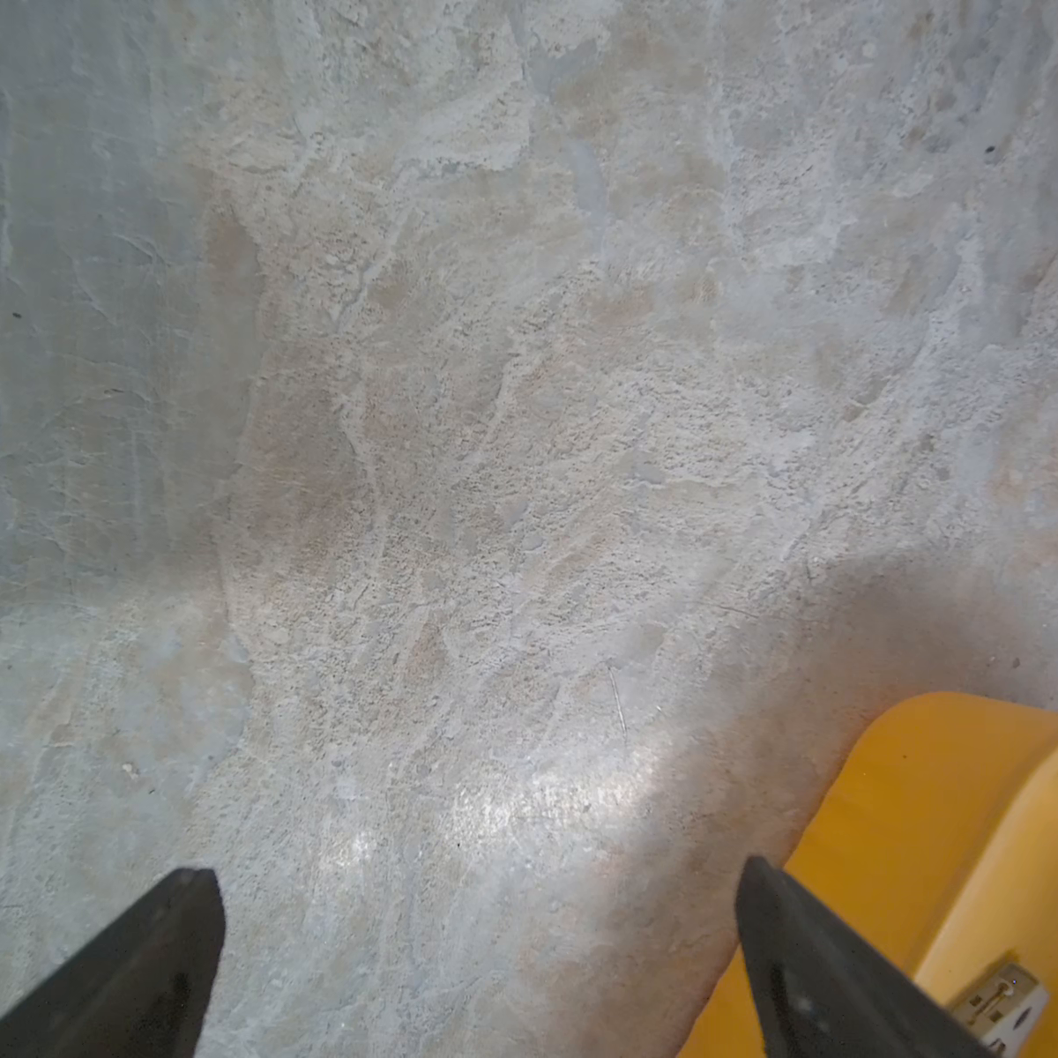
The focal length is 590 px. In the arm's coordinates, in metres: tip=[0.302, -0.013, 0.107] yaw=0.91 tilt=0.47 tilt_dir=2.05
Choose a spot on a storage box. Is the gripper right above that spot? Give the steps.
Storage box: pixel (943, 778)
Spot straight below the gripper: (427, 698)
Error right in the image ≈ 0.155 m
Error up in the image ≈ -0.022 m
Image right, in the arm's axes = (cos(yaw), sin(yaw)) = (cos(0.91), sin(0.91)) = (0.614, 0.790)
Image up, in the arm's axes = (-sin(yaw), cos(yaw)) = (-0.790, 0.614)
Move = error right × image right + error up × image up = 0.155 × (0.614, 0.790) + (-0.022) × (-0.790, 0.614) = (0.113, 0.109) m
New position = tip + move = (0.302, -0.013) + (0.113, 0.109) = (0.415, 0.096) m
Distance to move = √(0.113² + 0.109²) = 0.157 m
Lined up (within 0.02 m)? 0.157 ≥ 0.02, so no
